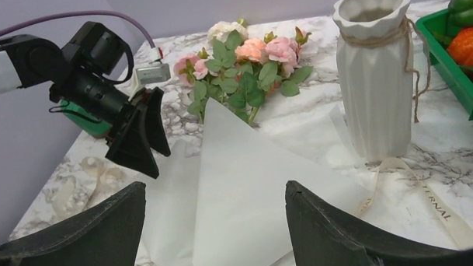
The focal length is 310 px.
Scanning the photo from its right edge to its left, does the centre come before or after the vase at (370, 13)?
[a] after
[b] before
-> a
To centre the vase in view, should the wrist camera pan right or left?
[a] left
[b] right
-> b
